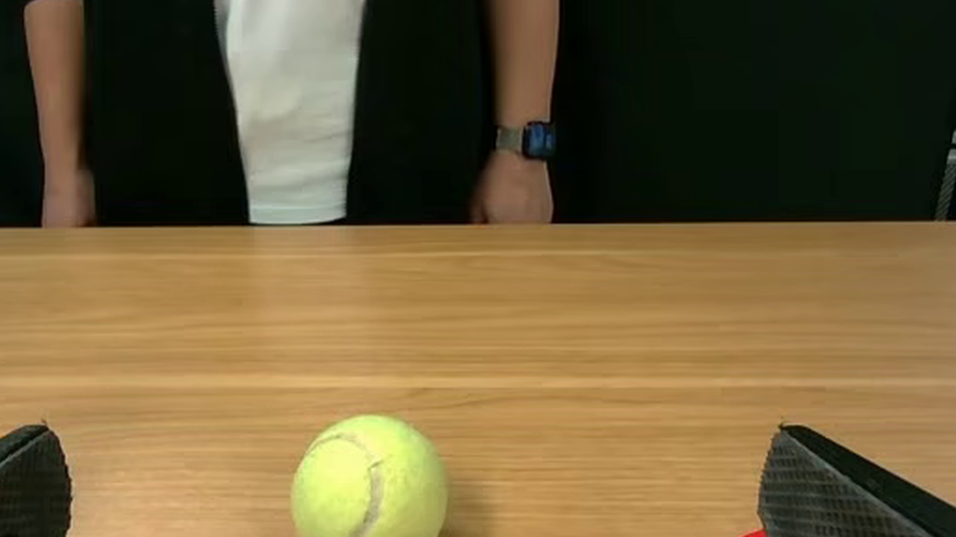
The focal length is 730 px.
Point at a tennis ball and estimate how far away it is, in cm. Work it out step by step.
Location: (371, 483)
Edge pixels: (291, 498), (446, 498)
Size in the image = 446 - 291 = 155 px
True size ≈ 6.3 cm
Depth = focal length · true size / size in the image = 730 · 6.3 / 155 = 29.7 cm
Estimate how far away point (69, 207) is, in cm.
73.3
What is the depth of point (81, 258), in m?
0.62
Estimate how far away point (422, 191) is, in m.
0.69
